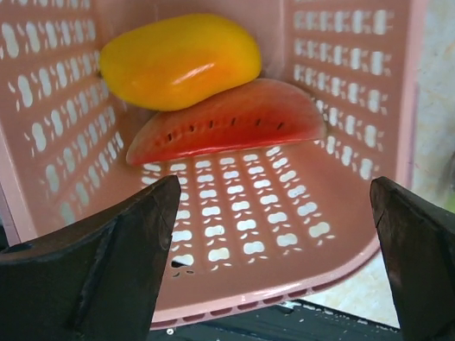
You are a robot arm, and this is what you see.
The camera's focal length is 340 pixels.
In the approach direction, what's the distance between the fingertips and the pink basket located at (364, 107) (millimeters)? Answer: 72
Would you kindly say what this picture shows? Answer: The picture shows a yellow-orange fruit-like object and a red wedge-shaped object in a pink perforated basket, viewed from between two dark gripper fingers.
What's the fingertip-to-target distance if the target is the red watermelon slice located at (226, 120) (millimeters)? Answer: 121
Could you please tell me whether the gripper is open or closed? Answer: It is open.
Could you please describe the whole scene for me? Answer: A pink plastic basket with rows of small holes is seen from above, with a yellow-orange mango-like item and a red wedge-shaped item lying inside it. Two dark gripper fingers reach in from the lower left and right. A pale speckled surface can be seen beside the basket on the right.
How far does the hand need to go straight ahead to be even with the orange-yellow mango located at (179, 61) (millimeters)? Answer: 123
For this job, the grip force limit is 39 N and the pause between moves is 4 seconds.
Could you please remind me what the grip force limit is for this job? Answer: The grip force limit is 39 N.
